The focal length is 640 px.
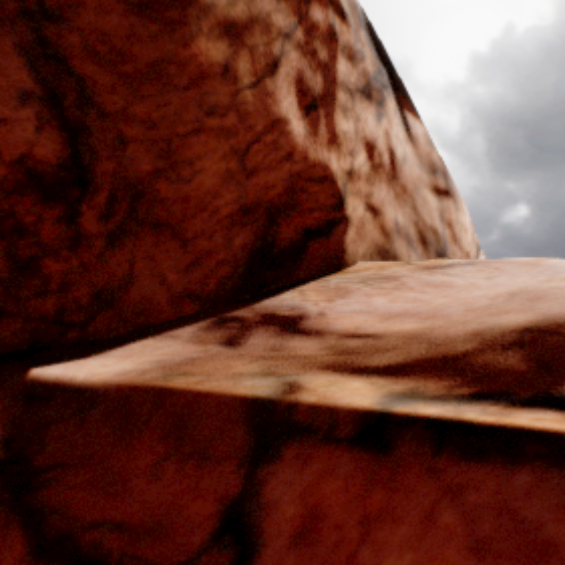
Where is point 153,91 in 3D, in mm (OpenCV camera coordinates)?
(-1182, -1801, 6059)

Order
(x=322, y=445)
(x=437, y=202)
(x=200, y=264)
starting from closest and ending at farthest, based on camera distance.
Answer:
(x=322, y=445), (x=200, y=264), (x=437, y=202)

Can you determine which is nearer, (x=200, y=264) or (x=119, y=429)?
(x=119, y=429)

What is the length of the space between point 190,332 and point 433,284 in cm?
237

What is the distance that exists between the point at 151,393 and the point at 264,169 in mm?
3164

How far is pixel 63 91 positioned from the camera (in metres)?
5.61

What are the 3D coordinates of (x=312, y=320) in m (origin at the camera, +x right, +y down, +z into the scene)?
(0.29, 0.33, 5.86)

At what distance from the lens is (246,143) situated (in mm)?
6774

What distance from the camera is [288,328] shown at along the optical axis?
18.9 ft

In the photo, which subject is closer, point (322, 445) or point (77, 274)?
point (322, 445)

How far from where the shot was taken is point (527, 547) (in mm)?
2681

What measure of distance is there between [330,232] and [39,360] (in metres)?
3.25

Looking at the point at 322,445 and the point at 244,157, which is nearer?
the point at 322,445

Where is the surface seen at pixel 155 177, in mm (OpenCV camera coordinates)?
(-1203, -1028, 6304)

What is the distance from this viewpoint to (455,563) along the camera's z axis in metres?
2.80

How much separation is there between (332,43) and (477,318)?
4285 millimetres

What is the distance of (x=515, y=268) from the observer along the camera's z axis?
6245 mm

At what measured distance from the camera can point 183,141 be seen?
640 cm

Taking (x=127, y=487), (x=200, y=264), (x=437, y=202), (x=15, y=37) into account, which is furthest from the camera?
(x=437, y=202)

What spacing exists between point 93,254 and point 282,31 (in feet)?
10.4

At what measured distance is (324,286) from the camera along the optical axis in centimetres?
676

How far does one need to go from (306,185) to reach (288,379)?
3299mm

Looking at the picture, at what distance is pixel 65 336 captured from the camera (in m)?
6.14
